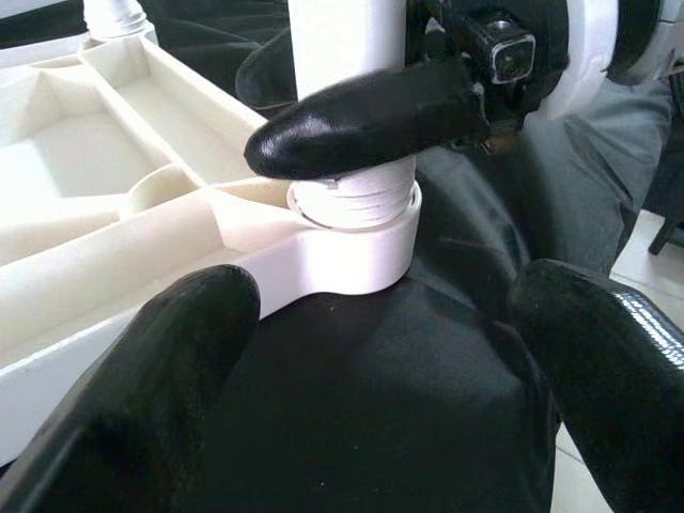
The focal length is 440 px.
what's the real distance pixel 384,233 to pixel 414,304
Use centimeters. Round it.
4cm
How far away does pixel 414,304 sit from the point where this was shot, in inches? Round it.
7in
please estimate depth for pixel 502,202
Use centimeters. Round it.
23cm
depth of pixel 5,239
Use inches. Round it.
7in
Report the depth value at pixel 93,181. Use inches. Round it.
9in
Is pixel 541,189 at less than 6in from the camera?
no
